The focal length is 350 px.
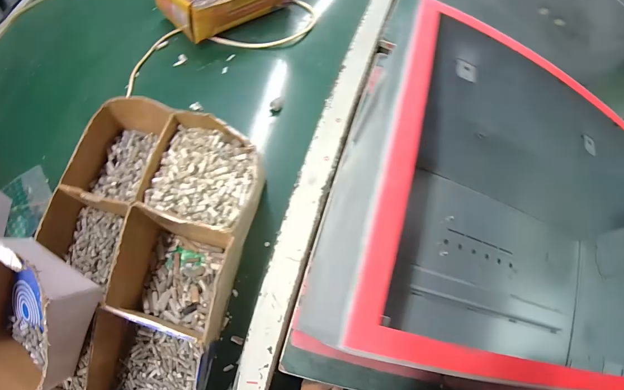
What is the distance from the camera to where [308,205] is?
19.65 inches

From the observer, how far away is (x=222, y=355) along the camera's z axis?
0.429 metres

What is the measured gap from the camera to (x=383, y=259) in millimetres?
182

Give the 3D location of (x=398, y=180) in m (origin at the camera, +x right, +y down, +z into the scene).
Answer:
(0.050, -0.009, 0.199)

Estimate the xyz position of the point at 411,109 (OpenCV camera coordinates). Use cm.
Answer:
(6.5, -5.9, 22.0)

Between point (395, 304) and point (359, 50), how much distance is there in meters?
0.457

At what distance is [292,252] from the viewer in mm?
475

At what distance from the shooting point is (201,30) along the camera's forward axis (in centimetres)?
55.5

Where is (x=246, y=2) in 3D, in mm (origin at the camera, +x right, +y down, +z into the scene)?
(-123, -356, 552)

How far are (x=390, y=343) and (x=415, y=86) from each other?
0.563ft

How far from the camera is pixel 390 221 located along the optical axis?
19.0 centimetres

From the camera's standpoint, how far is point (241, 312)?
44.9 cm

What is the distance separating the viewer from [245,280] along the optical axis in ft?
1.539

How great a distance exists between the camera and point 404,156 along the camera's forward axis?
20.6 centimetres
